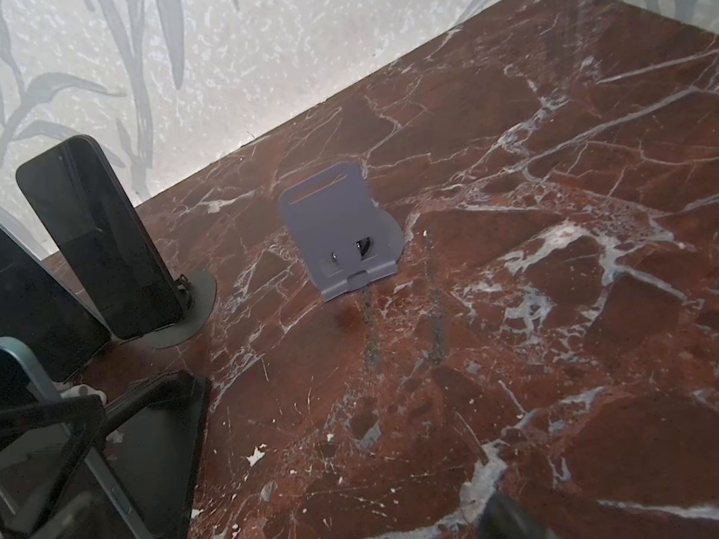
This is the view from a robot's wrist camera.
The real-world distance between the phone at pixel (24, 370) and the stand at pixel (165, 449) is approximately 5.3 inches.
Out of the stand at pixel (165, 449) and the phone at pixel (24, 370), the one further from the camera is the stand.
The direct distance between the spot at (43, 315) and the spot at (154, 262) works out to 5.8 inches.
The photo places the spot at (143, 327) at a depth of 11.8 inches.
